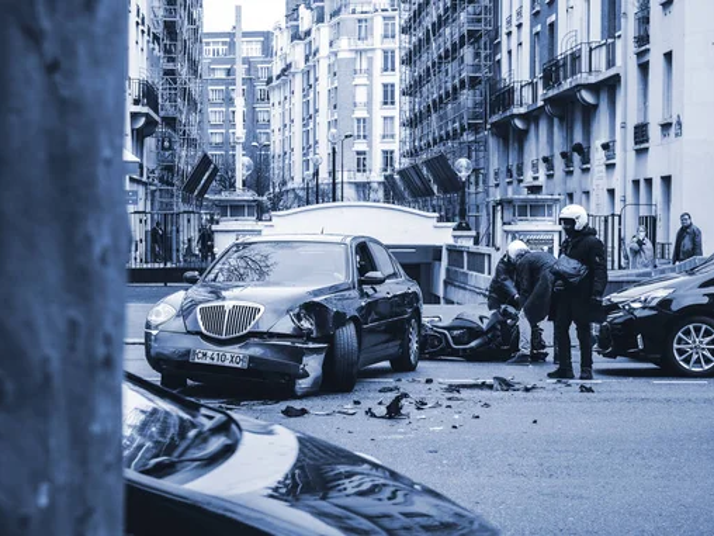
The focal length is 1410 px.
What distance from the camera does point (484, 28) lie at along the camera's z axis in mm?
61878

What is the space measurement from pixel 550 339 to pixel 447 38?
49971 mm

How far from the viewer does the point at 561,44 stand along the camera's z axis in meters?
47.1

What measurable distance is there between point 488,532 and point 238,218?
32.4 m

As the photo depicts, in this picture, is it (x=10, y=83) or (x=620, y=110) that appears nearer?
(x=10, y=83)

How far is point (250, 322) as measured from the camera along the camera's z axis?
13037 mm

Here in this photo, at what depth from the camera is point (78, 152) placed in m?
1.65

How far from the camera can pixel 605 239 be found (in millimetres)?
33755

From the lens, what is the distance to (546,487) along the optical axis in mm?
8404

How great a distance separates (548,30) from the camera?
49.7 metres

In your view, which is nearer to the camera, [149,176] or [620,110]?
[620,110]

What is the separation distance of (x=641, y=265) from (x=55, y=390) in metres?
29.5

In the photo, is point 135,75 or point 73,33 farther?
point 135,75

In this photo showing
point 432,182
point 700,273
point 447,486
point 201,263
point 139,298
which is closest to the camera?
point 447,486

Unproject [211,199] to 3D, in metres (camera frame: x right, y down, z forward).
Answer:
(-3.83, -1.81, 37.05)

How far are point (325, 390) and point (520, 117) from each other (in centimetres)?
4151

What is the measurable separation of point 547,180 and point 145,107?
15.9 metres

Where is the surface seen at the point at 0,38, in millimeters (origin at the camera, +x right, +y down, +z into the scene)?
(-397, -255, 1563)

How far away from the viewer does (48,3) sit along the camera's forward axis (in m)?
1.60

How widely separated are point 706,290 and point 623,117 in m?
24.1

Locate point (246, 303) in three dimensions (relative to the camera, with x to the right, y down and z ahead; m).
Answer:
(-1.03, 0.33, 13.18)

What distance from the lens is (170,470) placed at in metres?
4.21

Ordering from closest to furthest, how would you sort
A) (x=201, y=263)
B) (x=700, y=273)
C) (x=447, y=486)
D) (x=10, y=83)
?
(x=10, y=83) < (x=447, y=486) < (x=700, y=273) < (x=201, y=263)
